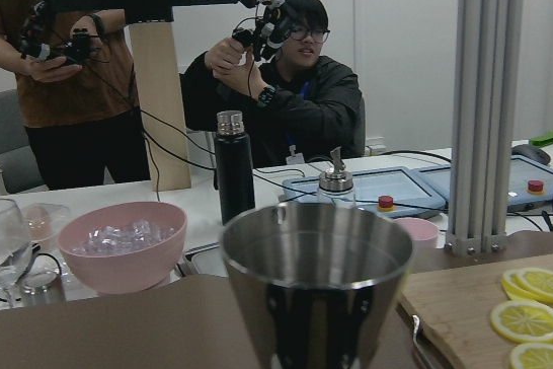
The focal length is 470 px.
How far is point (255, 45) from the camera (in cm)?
110.0
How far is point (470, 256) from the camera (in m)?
0.573
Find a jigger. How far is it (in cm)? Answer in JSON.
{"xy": [317, 293], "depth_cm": 19.4}
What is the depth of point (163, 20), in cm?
104.8
